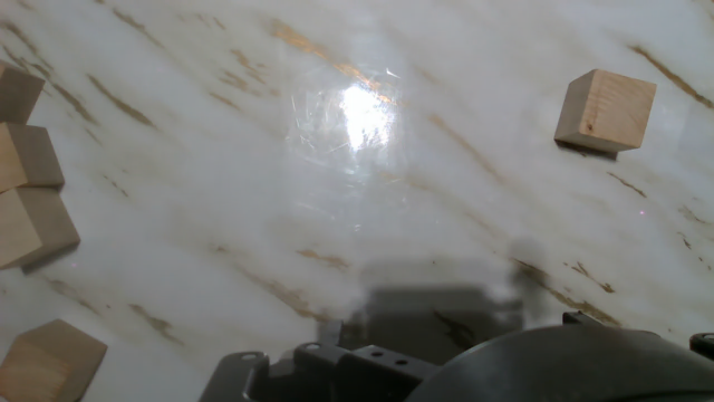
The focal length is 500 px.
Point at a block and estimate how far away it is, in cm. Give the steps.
Location: (608, 98)
Edge pixels: (565, 101), (646, 122)
Apparent span = √((646 - 565)² + (122 - 101)²) = 84 px
Actual span ≈ 6.2 cm
Distance from the camera = focal length × actual span / apparent span = 500 × 6.2 / 84 = 36.9 cm
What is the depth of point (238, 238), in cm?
42.6
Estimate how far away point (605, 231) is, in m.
0.42
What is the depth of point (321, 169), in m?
0.42
